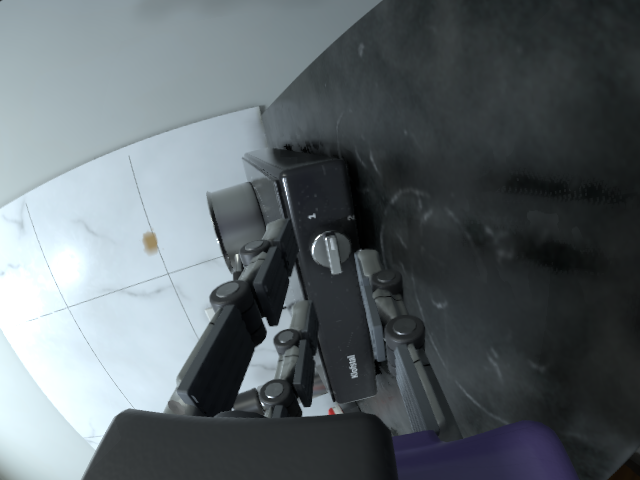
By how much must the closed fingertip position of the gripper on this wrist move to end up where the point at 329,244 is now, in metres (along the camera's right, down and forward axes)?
(0.001, -0.023, 0.061)

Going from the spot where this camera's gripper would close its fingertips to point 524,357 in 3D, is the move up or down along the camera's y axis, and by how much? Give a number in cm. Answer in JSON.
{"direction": "down", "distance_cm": 2.9}

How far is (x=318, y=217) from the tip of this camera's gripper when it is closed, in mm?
92

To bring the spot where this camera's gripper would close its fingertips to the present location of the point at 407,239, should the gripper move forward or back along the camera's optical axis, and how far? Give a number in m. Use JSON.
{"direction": "forward", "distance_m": 0.036}

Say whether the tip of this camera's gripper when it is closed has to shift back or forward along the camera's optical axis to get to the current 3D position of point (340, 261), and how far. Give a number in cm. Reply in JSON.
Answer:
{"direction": "forward", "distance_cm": 6.9}

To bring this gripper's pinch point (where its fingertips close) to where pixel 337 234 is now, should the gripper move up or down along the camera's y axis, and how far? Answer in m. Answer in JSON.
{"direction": "up", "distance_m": 0.031}

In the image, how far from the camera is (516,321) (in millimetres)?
110

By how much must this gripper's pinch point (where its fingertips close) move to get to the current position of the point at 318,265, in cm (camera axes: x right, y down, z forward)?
(-0.7, -0.5, 9.6)

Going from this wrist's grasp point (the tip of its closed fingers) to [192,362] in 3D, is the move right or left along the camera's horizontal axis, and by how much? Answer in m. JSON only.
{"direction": "left", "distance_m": 0.038}

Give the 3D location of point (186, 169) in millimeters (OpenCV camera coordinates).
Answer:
(-273, -144, 547)

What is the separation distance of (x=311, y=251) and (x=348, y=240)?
30mm

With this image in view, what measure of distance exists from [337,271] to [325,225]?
3.7 cm

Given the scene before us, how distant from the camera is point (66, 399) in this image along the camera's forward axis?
0.555m

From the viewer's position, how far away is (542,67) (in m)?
0.064

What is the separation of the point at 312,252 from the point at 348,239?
3.0 cm

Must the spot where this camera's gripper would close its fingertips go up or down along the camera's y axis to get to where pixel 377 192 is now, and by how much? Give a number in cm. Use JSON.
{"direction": "up", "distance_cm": 6.1}

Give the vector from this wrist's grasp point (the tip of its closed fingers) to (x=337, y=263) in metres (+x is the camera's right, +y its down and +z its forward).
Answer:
(0.007, -0.009, 0.068)

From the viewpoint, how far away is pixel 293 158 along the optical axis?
274 millimetres

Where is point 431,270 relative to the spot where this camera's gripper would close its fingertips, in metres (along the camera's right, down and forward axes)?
(0.062, -0.008, 0.019)

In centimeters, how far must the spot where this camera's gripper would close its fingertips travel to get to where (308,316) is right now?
2.4
